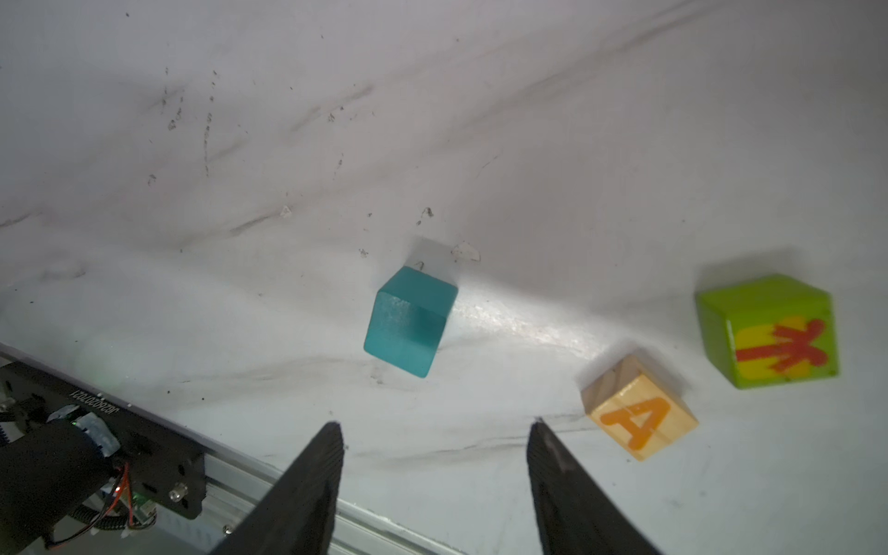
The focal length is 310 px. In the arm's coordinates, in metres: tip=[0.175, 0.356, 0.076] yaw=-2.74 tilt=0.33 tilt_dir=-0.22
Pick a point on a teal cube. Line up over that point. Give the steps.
Teal cube: pixel (411, 321)
Spot straight below the gripper: (464, 335)
Error right in the image: about -0.017 m
Error up in the image: about 0.019 m
Image right, in the arm's axes = (cos(yaw), sin(yaw)) = (cos(-2.74), sin(-2.74)) = (-0.920, -0.391)
Image up, in the arm's axes = (-sin(yaw), cos(yaw)) = (0.391, -0.920)
Move = error right * image right + error up * image up = -0.017 * (-0.920, -0.391) + 0.019 * (0.391, -0.920) = (0.023, -0.011) m
New position = tip + move = (0.175, 0.356) + (0.023, -0.011) = (0.198, 0.345) m
Length of the move = sqrt(0.023^2 + (-0.011)^2) = 0.025 m
Lined up before the move (within 0.02 m)? 0.025 >= 0.02, so no
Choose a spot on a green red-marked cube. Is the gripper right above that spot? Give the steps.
Green red-marked cube: pixel (769, 332)
Spot straight below the gripper: (464, 335)
Error right in the image: about 0.105 m
Error up in the image: about 0.025 m
Image right, in the arm's axes = (cos(yaw), sin(yaw)) = (cos(-2.74), sin(-2.74)) = (-0.920, -0.391)
Image up, in the arm's axes = (-sin(yaw), cos(yaw)) = (0.391, -0.920)
Move = error right * image right + error up * image up = 0.105 * (-0.920, -0.391) + 0.025 * (0.391, -0.920) = (-0.087, -0.064) m
New position = tip + move = (0.175, 0.356) + (-0.087, -0.064) = (0.088, 0.292) m
Length of the move = sqrt((-0.087)^2 + (-0.064)^2) = 0.108 m
Lined up (within 0.02 m)? 0.108 >= 0.02, so no
